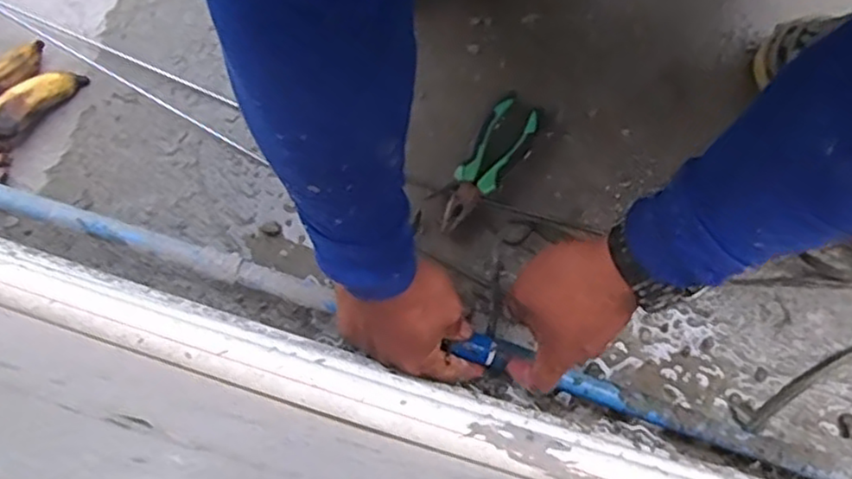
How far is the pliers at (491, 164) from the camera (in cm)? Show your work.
Edges: (517, 104), (441, 230)
True span across the view ≈ 14.4 cm
Apparent span = √((517 − 441)² + (230 − 104)²) = 147 px
Focal length ≈ 690 px
Distance from the camera = focal length × true span ÷ apparent span = 690 × 14.4 ÷ 147 = 67.6 cm
